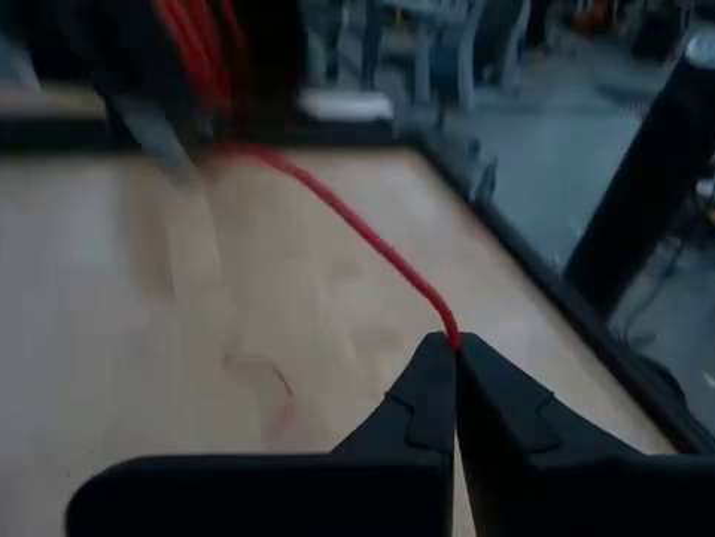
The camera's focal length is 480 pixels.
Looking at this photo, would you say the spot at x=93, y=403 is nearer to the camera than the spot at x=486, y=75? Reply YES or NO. YES.
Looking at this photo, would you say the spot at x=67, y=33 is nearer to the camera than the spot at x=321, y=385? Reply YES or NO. YES.
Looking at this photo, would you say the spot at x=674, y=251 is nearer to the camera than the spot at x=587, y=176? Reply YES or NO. YES.
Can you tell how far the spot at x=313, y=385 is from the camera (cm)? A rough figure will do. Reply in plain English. Close to 37 centimetres.
